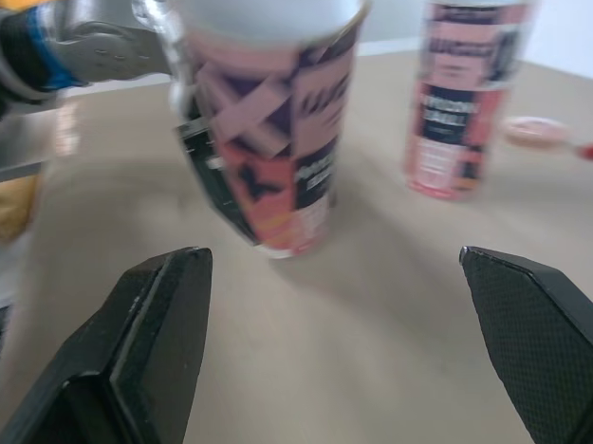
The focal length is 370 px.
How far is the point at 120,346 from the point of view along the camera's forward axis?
5.6 centimetres

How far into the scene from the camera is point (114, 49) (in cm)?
26.0

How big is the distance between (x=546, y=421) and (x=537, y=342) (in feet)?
0.045

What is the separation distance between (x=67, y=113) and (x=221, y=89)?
0.420 metres

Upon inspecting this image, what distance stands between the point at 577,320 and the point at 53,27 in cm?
32.5

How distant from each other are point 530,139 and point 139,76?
379 mm

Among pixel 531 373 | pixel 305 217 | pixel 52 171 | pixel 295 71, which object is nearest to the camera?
pixel 531 373

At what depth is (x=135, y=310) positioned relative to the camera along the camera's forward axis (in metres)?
0.063

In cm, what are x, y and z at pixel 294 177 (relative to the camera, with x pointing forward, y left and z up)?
(18.0, 0.1, 2.1)

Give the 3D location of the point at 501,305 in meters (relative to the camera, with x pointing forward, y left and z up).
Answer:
(0.084, -0.046, -0.019)

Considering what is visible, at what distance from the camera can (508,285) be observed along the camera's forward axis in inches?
3.19

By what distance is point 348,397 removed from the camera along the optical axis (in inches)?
6.86

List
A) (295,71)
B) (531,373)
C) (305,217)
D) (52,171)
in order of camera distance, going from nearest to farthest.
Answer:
(531,373)
(295,71)
(305,217)
(52,171)

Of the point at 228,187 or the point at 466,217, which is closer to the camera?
the point at 228,187

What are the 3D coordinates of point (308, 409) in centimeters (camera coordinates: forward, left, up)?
(17.0, -0.6, -8.6)

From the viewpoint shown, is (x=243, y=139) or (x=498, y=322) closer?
(x=498, y=322)

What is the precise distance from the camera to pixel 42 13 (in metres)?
0.258

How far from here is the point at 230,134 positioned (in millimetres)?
164

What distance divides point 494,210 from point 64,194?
0.359 meters

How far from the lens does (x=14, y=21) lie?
0.265 metres

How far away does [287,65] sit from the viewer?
132 millimetres

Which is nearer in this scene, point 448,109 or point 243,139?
point 243,139

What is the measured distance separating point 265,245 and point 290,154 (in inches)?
2.99
